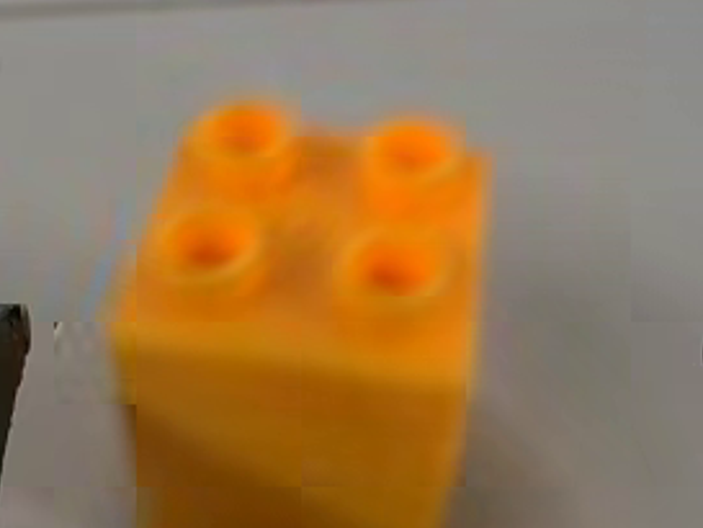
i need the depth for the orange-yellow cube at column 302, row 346 9.1 centimetres
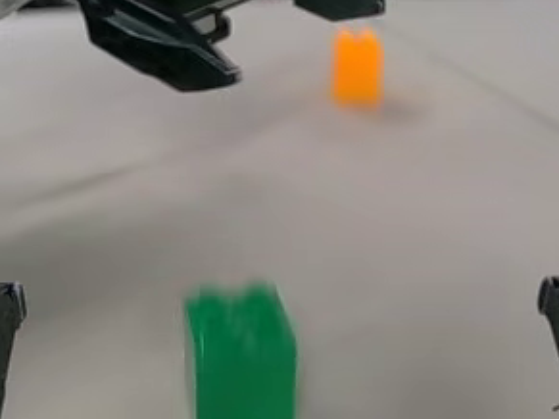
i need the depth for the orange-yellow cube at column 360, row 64 51.8 centimetres
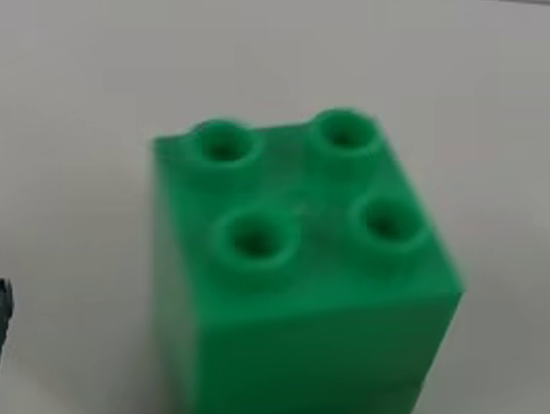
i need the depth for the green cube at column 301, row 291 9.5 centimetres
